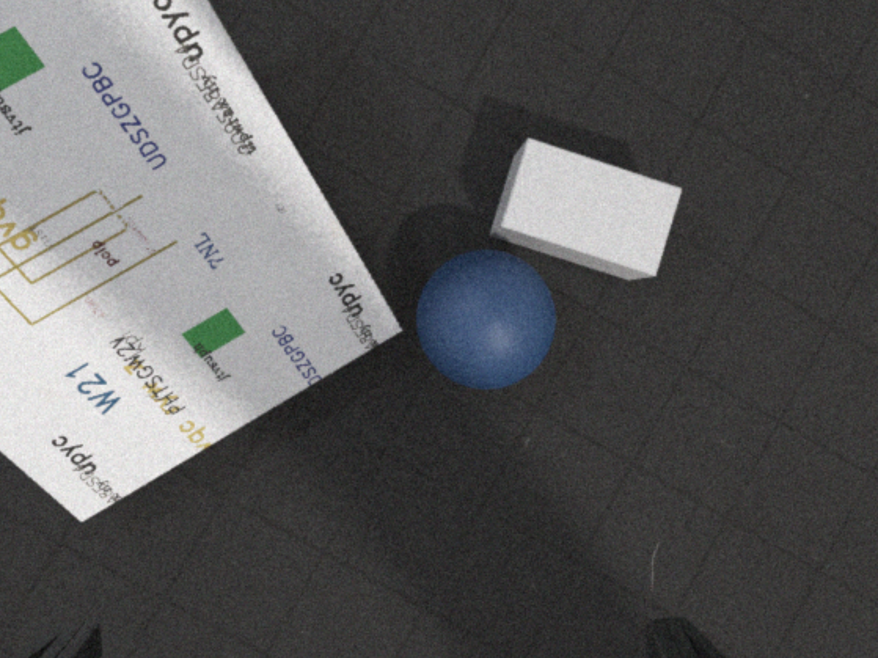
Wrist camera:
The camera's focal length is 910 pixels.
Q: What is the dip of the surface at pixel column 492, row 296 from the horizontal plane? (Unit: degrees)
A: 19
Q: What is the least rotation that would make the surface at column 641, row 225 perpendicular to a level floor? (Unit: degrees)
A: 90
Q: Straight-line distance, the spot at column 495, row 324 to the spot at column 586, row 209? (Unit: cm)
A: 6.1
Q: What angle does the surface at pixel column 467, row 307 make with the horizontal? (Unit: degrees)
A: 23
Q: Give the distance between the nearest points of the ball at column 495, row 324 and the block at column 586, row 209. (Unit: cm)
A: 0.8
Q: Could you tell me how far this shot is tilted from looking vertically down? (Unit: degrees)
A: 3
